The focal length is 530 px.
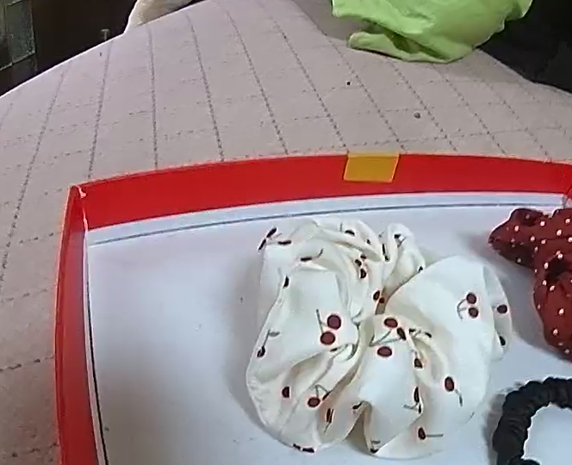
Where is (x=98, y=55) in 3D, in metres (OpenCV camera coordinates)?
(-0.152, -0.150, 0.398)

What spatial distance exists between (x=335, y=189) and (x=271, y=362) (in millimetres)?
111

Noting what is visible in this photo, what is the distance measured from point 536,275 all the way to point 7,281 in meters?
0.207

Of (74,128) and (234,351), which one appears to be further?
(74,128)

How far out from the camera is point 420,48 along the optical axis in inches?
15.61

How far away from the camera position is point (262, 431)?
143 millimetres

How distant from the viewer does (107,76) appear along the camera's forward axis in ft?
1.179

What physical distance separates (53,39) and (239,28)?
464mm

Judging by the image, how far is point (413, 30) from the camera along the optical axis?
382 mm

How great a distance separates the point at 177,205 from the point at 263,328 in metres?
0.090

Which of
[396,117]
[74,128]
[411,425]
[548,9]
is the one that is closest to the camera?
[411,425]

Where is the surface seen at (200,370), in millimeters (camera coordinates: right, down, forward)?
(-27, 42, 159)

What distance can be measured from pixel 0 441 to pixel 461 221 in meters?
0.209

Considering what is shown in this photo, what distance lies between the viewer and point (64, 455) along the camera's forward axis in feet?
0.351

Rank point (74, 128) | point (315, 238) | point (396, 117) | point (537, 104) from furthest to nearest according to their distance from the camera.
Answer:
1. point (537, 104)
2. point (396, 117)
3. point (74, 128)
4. point (315, 238)

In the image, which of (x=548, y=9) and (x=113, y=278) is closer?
(x=113, y=278)

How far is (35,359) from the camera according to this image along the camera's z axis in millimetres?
165

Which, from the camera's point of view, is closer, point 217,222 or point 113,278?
point 113,278

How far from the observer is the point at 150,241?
0.667 feet

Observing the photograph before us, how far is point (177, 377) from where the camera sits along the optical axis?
0.156 m

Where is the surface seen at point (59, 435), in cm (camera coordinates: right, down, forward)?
(-5.5, 4.4, 11.1)

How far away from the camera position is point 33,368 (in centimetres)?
16.2

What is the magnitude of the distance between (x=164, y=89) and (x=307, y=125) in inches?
3.98
